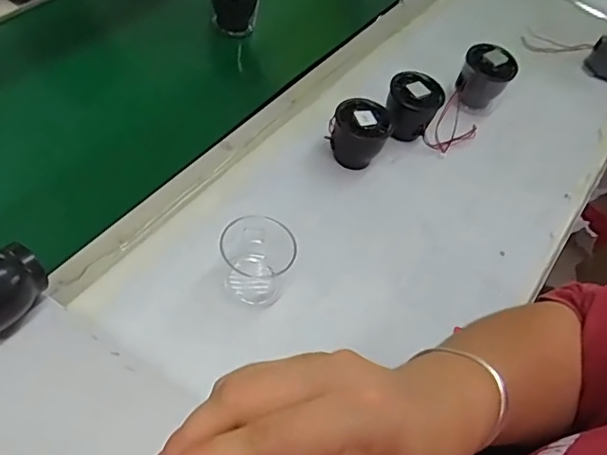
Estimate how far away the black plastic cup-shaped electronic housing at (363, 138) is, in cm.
54.2
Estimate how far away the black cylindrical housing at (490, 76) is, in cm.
61.2
